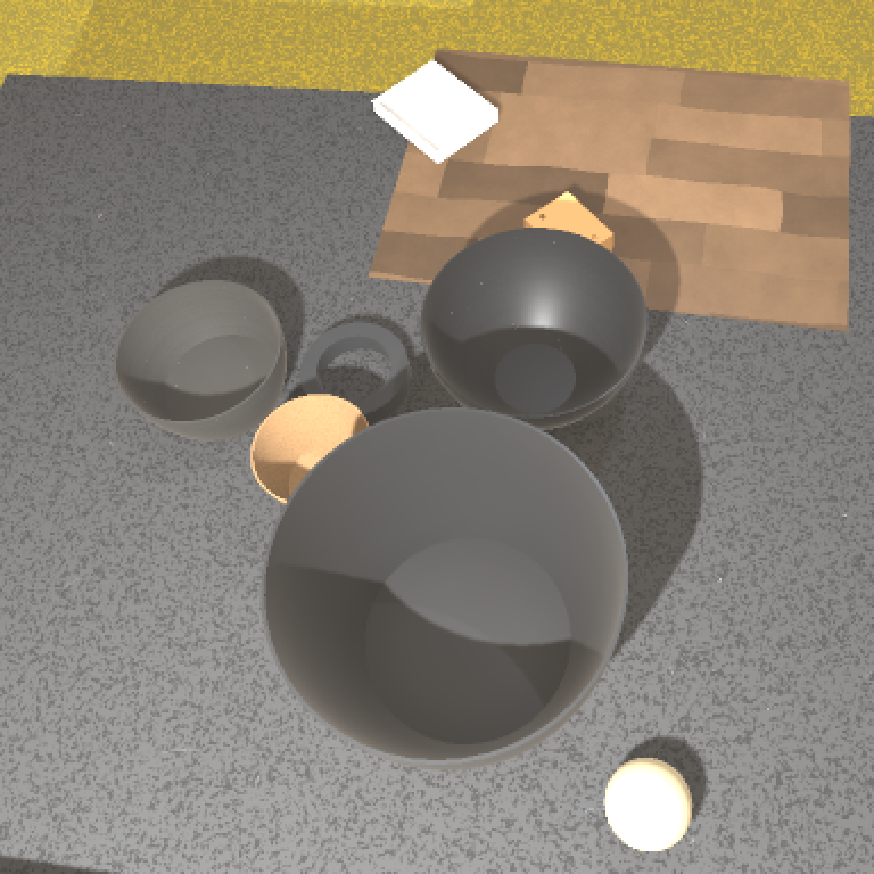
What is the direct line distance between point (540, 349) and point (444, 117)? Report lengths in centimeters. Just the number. 35.2
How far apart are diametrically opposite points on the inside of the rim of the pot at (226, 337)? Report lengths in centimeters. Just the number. 15.9
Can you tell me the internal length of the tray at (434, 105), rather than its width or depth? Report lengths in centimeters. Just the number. 11.6
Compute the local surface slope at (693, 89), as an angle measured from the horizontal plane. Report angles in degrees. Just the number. 0
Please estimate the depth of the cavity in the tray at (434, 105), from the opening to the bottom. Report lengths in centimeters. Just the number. 1.6
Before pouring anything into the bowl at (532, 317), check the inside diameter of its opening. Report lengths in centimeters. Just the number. 20.3
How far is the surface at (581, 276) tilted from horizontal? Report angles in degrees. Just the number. 66
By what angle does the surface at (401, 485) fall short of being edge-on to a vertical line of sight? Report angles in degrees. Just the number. 10
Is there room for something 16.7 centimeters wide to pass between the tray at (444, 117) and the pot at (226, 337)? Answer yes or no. yes
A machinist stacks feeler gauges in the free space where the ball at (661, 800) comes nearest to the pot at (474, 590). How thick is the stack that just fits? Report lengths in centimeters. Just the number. 6.0
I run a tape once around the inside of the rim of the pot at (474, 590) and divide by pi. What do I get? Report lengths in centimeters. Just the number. 24.9
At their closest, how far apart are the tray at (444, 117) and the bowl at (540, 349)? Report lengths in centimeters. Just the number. 22.6
